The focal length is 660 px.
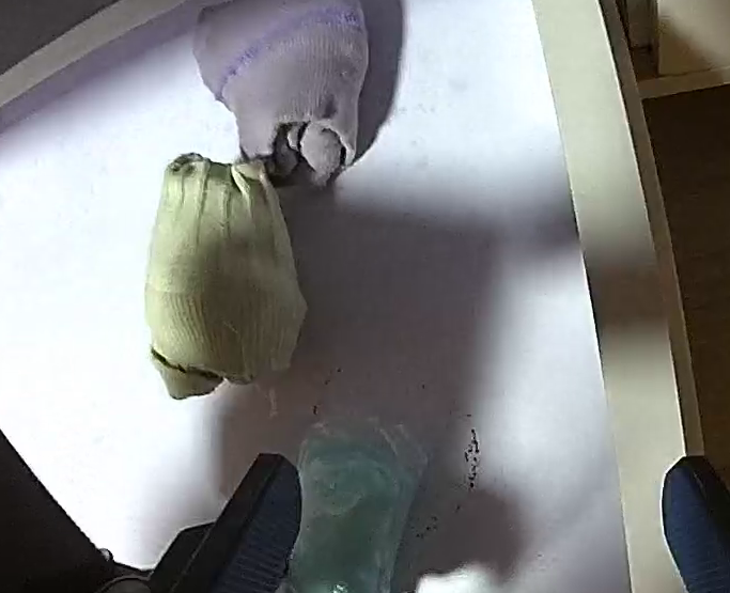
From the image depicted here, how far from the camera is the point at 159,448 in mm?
278

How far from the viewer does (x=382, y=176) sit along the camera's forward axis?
0.235m

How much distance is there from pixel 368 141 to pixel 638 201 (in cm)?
12.4

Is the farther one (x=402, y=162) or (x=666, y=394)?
(x=402, y=162)

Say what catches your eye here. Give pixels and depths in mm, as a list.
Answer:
- teal plastic-wrapped packet (359, 503): 213 mm
- pale green rolled sock (222, 282): 211 mm
- white drawer (58, 236): 305 mm
- lilac rolled sock (291, 66): 208 mm

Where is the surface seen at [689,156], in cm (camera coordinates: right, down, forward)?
(18.0, -7.9, 33.1)

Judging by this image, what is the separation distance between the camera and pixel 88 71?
300 millimetres

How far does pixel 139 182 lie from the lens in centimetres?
28.2

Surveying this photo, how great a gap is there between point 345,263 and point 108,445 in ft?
0.493

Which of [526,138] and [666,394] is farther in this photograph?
[526,138]

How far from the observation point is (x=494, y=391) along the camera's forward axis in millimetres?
219

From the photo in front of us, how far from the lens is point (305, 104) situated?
20.4 cm

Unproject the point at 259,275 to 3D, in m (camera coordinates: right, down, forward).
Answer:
(-0.035, -0.007, 0.215)

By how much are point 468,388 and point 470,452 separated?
0.023 metres

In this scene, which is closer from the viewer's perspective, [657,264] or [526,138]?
[657,264]

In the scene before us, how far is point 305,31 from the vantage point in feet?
0.687

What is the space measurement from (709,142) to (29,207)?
37.4 centimetres

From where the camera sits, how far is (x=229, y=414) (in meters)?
0.261
